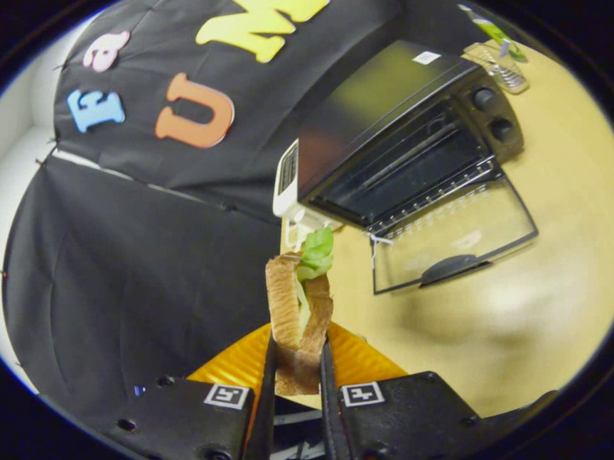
Work out how far the spot at pixel (x=237, y=364) is from the camera's viewpoint. Answer: The depth is 3.4 inches.
Please tell me the depth of the spot at pixel (x=466, y=287) as seen from the camera. Answer: Estimated at 10.1 inches.
For this photo, is the spot at pixel (x=453, y=256) or the spot at pixel (x=180, y=315) closer to the camera? Answer: The nearer one is the spot at pixel (x=453, y=256).
Which is more close to camera, the spot at pixel (x=413, y=338) or the spot at pixel (x=268, y=150)? Answer: The spot at pixel (x=413, y=338) sits closer.
Say how far the spot at pixel (x=180, y=315) is from the spot at pixel (x=237, y=364). Answer: Around 34.2 inches.
Checking: how far is the spot at pixel (x=278, y=66) from my camera right now? Answer: Estimated at 19.8 inches.
Find the real distance, not the image one, between the spot at pixel (x=413, y=338) and the spot at pixel (x=268, y=150). Answer: I'd say 29.7 inches.
